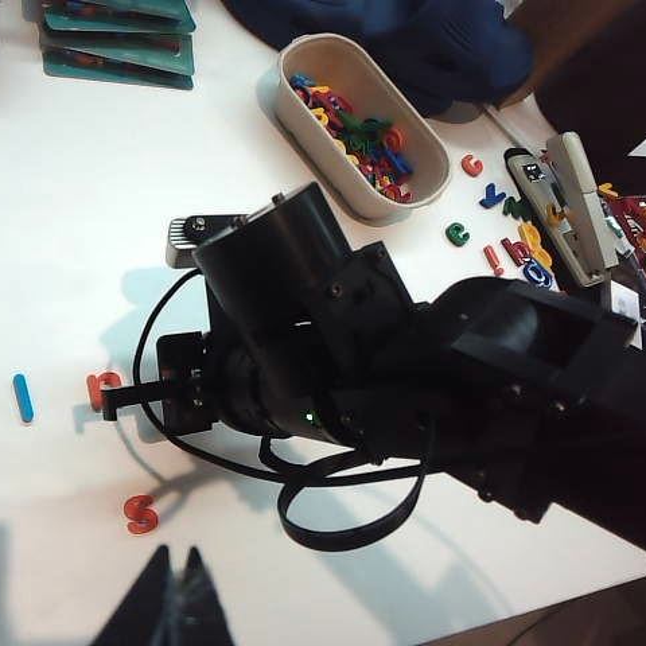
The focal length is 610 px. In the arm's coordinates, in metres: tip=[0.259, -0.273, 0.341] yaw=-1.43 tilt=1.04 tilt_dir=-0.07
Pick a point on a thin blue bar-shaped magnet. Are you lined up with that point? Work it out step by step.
Thin blue bar-shaped magnet: at (19, 384)
Where the gripper would land if lowered straight down: (35, 628)
Gap right in the image ≈ -0.035 m
Gap up in the image ≈ 0.141 m
Image right, in the arm's axes = (cos(yaw), sin(yaw)) = (cos(-1.43), sin(-1.43)) = (0.140, -0.990)
Image up, in the arm's axes = (-sin(yaw), cos(yaw)) = (0.990, 0.140)
Move = gap right × image right + gap up × image up = -0.035 × (0.140, -0.990) + 0.141 × (0.990, 0.140) = (0.135, 0.054) m
Target = tip + move = (0.259, -0.273) + (0.135, 0.054) = (0.394, -0.219) m
Length of the move = √(0.135² + 0.054²) = 0.145 m
Lined up (within 0.02 m)? 0.145 ≥ 0.02, so no
